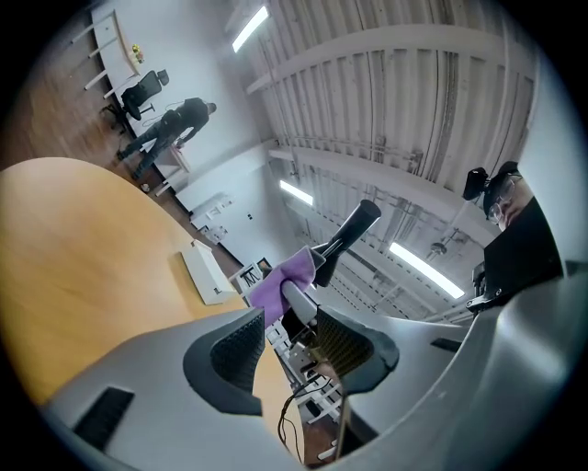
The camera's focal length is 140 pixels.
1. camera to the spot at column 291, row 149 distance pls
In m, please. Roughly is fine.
approx. 2.65 metres
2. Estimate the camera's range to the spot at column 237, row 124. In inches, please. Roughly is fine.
approx. 103 inches
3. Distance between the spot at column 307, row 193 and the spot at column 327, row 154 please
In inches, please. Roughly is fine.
approx. 33 inches
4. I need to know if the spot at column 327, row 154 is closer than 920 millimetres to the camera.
no
